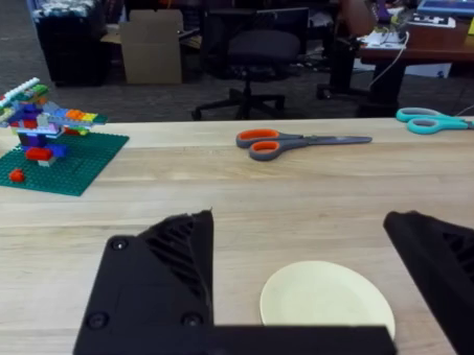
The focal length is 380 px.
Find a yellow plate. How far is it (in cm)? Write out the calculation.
Position in the image: (317, 293)
Edges: (263, 289), (386, 302)
Size in the image = √((386 - 263)² + (302 - 289)²) = 124 px
Physical size ≈ 11.0 cm
Depth = focal length × physical size / size in the image = 380 × 11.0 / 124 = 33.7 cm
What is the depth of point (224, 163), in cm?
55.2
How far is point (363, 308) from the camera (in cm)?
34.2
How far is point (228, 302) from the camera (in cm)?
35.6
